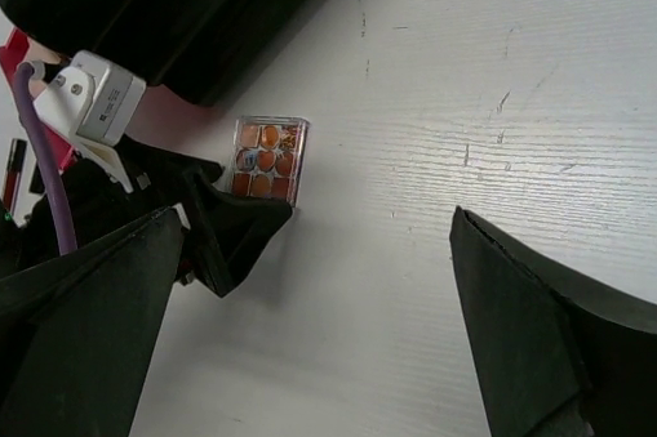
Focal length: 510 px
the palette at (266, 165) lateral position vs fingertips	left 5.3 cm
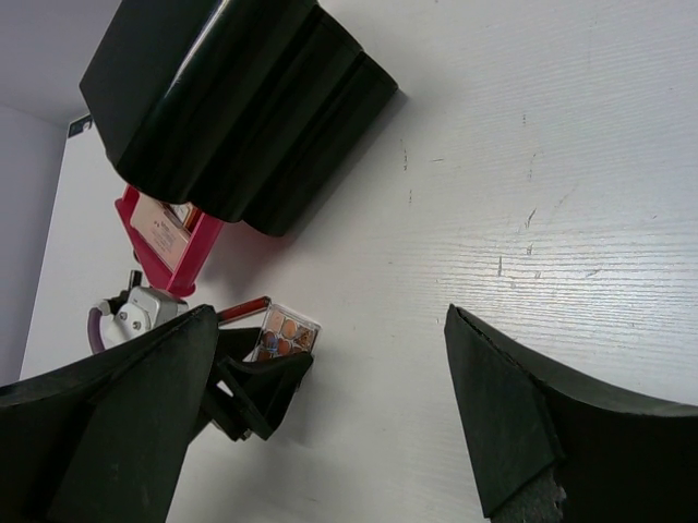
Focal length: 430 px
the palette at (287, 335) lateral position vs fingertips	left 5.8 cm
